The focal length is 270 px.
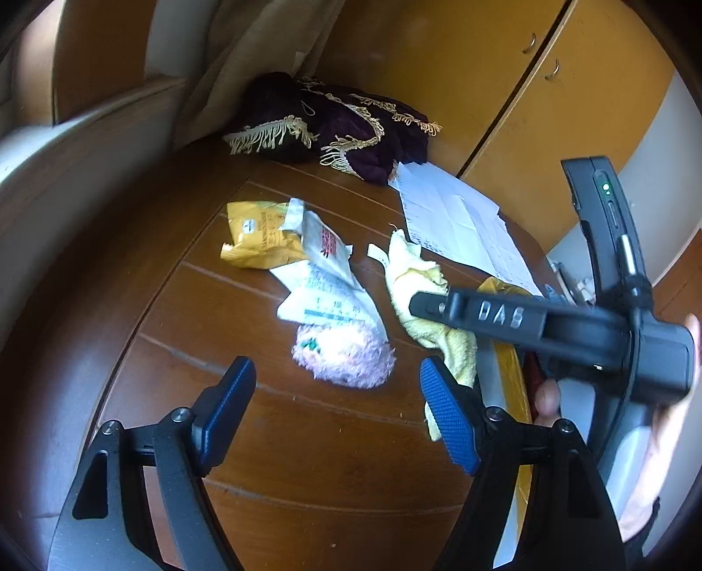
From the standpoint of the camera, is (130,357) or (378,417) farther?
(378,417)

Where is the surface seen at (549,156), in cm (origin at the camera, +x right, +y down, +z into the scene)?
(51.0, -31.9, 44.7)

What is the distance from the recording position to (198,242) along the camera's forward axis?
18.7 centimetres

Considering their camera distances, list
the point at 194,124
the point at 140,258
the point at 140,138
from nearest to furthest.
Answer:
the point at 140,258 → the point at 140,138 → the point at 194,124

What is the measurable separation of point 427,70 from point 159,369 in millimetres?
622

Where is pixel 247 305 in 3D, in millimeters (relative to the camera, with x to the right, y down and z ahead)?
(-61, 11, 174)

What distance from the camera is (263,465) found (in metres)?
0.12

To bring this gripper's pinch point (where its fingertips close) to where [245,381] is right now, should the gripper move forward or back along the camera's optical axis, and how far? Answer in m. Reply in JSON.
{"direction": "back", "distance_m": 0.034}

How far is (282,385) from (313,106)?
1.192 feet

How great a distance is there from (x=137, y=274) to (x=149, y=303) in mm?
27

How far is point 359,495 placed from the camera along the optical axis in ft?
0.40

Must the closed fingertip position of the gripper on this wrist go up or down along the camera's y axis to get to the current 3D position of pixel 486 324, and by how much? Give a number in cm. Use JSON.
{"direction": "up", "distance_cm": 1.9}

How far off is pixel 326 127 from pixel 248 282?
0.26 m

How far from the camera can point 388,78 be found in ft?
1.39

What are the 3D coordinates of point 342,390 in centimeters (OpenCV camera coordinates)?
(0.2, 6.4, 16.3)

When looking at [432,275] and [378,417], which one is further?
[432,275]

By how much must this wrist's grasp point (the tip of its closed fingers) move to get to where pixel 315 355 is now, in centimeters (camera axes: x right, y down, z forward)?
(-1.2, 0.1, 0.9)

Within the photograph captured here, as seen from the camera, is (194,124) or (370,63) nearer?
(194,124)

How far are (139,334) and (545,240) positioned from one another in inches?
36.09

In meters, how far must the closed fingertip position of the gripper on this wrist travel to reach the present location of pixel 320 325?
0.02

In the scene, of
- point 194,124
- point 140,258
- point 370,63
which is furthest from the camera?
point 370,63

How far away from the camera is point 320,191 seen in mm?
291

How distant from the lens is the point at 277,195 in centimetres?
25.8

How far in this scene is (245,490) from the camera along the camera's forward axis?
0.10 meters

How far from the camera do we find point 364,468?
0.14 meters

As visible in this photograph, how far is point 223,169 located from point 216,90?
0.318 feet

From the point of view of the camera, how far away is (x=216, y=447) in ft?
0.21
